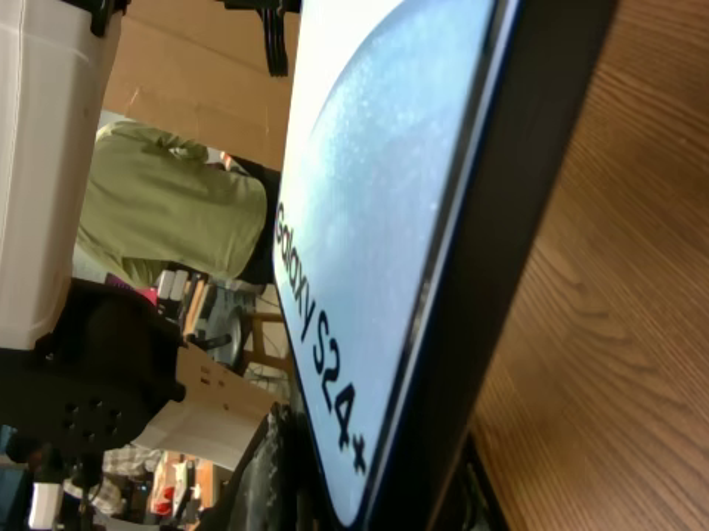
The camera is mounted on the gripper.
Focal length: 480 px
[request] Estimate depth: pixel (263, 123).
[reply] approx. 74.5 centimeters
[request] distance from camera to pixel (609, 109)?
[reply] approx. 48.5 centimeters
[request] In terms of distance to the camera, which is greater: pixel (443, 291) or pixel (167, 98)?
[reply] pixel (167, 98)
[request] How much distance separates the camera from pixel (262, 491)?
[reply] approx. 6.4 centimeters
[request] What's the depth of pixel (136, 111) in this frame?
[reply] approx. 70.2 centimeters
[request] How far does pixel (56, 348) lie from the point of view of this shot?
[reply] approx. 25.9 centimeters
